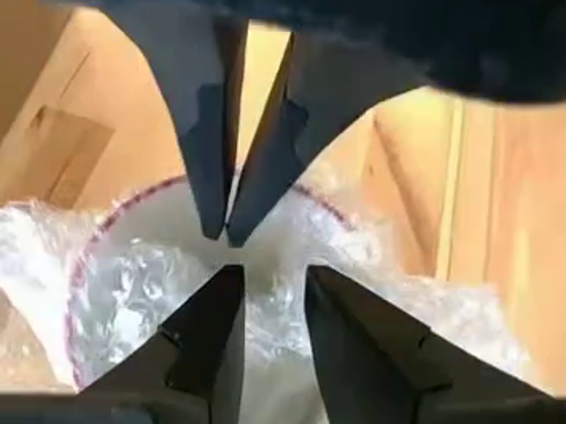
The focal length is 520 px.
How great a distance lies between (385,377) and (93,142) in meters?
0.202

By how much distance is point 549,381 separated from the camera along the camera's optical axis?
213mm

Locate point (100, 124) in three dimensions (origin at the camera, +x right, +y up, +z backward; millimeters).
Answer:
(-87, 42, -238)

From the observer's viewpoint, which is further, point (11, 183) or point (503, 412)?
point (11, 183)

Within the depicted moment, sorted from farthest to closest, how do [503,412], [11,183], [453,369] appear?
[11,183] > [453,369] > [503,412]

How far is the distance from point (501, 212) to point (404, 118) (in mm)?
63

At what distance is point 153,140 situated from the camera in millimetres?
240

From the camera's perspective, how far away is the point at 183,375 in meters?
0.060

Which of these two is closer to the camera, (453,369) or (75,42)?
(453,369)

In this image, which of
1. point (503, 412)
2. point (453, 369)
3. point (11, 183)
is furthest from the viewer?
point (11, 183)

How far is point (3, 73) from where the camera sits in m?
0.235

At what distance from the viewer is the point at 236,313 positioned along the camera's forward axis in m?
0.082

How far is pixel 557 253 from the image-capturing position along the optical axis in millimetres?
238

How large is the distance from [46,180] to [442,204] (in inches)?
7.07

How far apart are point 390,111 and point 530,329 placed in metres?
0.117

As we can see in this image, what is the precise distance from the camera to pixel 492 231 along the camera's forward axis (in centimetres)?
23.9

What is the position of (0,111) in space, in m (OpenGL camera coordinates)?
(-0.138, 0.049, -0.237)

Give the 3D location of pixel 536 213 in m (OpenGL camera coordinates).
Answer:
(0.114, 0.000, -0.246)

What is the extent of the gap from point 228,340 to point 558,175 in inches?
9.20

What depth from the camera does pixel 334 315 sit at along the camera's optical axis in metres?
0.085

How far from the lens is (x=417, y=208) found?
240 millimetres

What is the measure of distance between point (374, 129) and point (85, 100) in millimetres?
143
